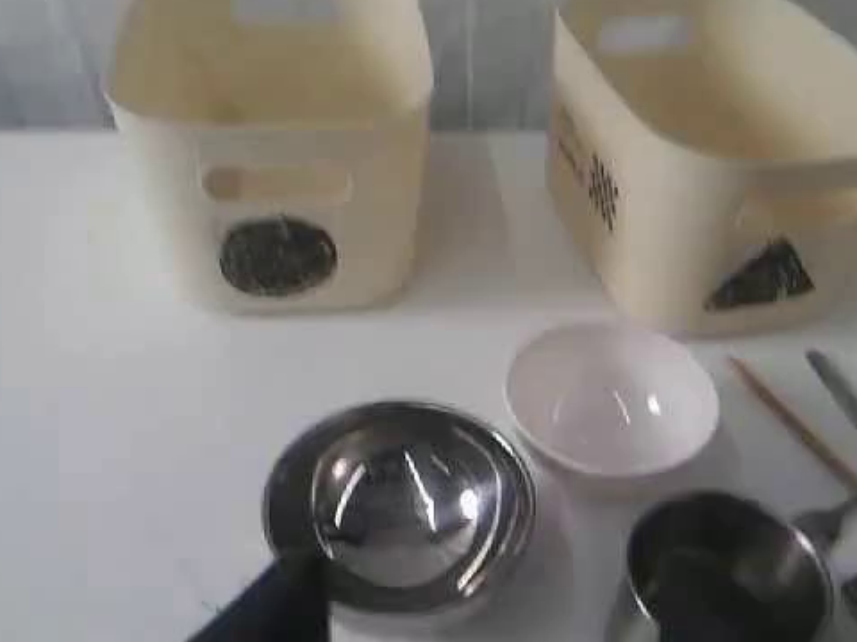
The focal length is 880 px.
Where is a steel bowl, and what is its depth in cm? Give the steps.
Location: (413, 494)
Endpoints: (318, 424), (488, 593)
Span in pixels = sqrt((488 - 318)^2 + (593 - 424)^2) = 240 px
True span ≈ 11.1 cm
Depth = focal length * true span / span in pixels = 880 * 11.1 / 240 = 40.7 cm
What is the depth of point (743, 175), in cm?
46.3
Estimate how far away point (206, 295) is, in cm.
54.2
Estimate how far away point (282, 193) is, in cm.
49.9
